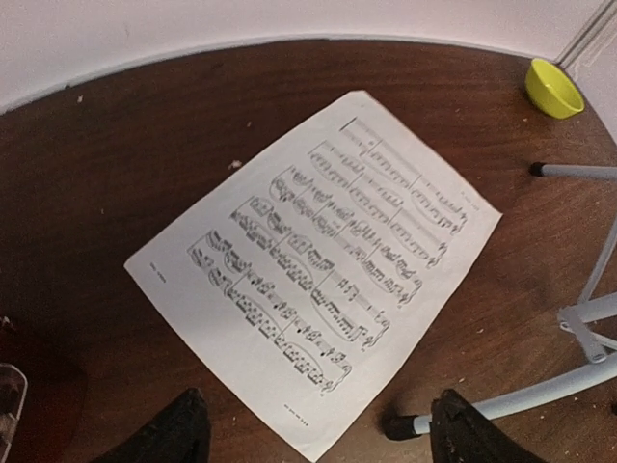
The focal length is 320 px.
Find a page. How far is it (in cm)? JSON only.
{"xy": [305, 277], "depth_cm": 25.0}
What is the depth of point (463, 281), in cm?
27.6
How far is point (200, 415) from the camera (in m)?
0.088
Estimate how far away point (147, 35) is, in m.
0.296
